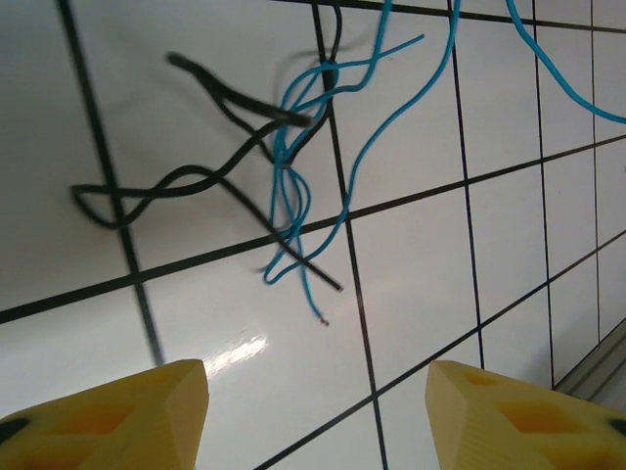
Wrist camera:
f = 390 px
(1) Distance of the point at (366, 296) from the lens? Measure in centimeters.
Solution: 20 cm
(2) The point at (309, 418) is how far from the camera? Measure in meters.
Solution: 0.19 m
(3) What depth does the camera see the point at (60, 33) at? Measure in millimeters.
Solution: 121 mm
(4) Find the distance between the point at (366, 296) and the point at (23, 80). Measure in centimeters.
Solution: 16 cm
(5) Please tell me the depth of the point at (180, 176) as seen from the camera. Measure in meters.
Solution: 0.14 m
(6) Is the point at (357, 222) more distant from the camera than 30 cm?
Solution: no
